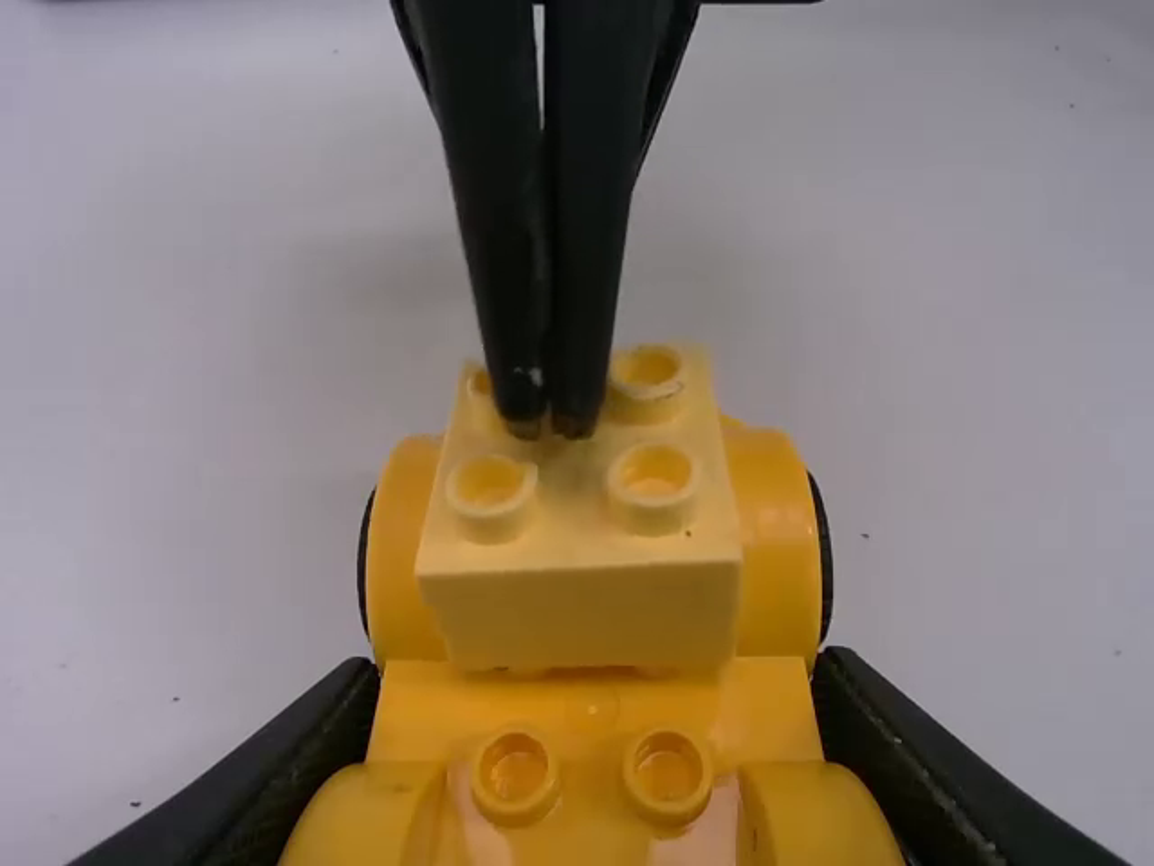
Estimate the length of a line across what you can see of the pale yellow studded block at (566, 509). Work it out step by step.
Physical size ≈ 3.3 cm
Opposite edges: (428, 508), (738, 511)
Size in the image = √((738 − 428)² + (511 − 508)²) = 310 px
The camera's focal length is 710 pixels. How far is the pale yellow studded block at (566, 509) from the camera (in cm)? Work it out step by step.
Distance from the camera = focal length × physical size / size in the image = 710 × 3.3 / 310 = 7.6 cm
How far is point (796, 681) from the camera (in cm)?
8.2
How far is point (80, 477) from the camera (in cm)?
13.5
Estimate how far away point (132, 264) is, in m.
0.18
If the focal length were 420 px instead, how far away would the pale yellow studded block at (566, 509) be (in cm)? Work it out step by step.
Distance from the camera = focal length × physical size / size in the image = 420 × 3.3 / 310 = 4.5 cm
